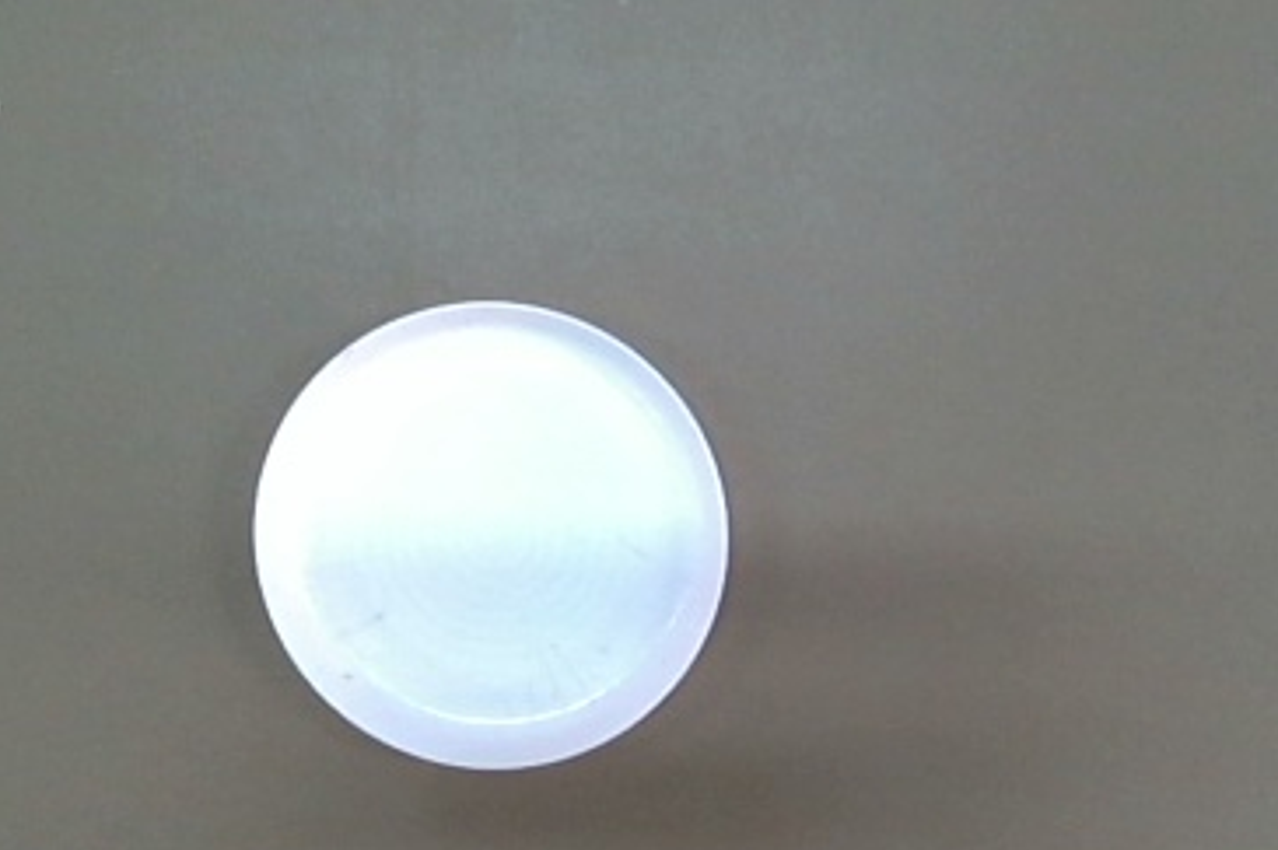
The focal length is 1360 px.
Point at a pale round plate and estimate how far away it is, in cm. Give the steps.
Pixel: (491, 536)
Edge pixels: (253, 535), (726, 535)
Size in the image = 726 - 253 = 473 px
Physical size: about 18.5 cm
Distance from the camera = focal length * physical size / size in the image = 1360 * 18.5 / 473 = 53.2 cm
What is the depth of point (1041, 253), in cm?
52.3
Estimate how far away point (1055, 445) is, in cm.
53.9
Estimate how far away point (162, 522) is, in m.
0.544
